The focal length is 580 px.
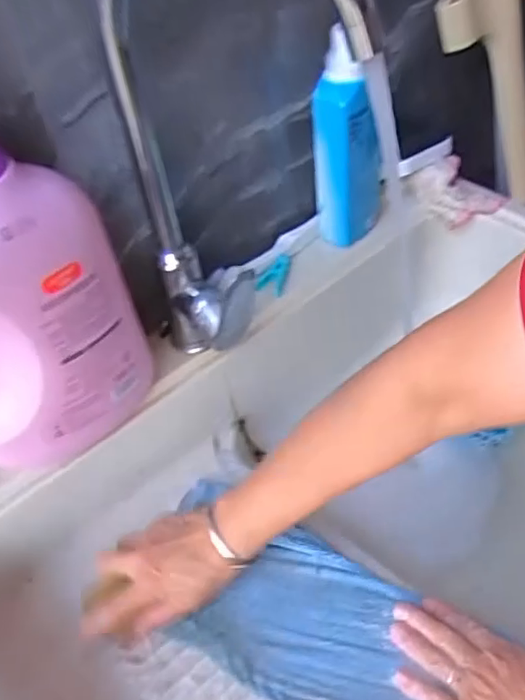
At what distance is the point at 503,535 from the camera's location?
556 mm

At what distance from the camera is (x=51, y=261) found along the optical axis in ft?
1.440

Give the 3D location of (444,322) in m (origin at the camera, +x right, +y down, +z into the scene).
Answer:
(0.113, -0.014, 0.346)

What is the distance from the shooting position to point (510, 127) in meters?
0.759

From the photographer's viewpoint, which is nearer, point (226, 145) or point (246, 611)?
point (246, 611)

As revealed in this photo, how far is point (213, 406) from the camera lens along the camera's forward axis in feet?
2.105

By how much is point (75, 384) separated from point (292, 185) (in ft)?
1.152

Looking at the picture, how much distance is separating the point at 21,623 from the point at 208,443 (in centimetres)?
24.7

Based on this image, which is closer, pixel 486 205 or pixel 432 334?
pixel 432 334

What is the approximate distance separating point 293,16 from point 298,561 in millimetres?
512

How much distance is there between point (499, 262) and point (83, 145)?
0.531 m

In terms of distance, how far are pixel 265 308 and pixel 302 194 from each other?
0.159 meters

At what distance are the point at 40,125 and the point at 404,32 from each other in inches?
17.87

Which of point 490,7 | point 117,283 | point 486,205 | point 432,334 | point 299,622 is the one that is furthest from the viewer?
point 486,205

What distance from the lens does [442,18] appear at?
61.0 centimetres

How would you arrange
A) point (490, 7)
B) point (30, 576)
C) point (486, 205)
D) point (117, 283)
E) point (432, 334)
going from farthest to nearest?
point (486, 205), point (490, 7), point (30, 576), point (117, 283), point (432, 334)

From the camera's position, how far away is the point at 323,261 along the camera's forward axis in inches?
28.01

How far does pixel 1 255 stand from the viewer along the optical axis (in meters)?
0.414

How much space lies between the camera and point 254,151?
2.117 feet

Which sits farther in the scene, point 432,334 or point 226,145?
point 226,145

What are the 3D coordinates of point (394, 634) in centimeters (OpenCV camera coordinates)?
(10.5, 22.6, 41.4)

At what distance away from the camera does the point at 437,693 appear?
1.196ft

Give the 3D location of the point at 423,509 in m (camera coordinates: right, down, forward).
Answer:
(0.176, 0.174, 0.584)
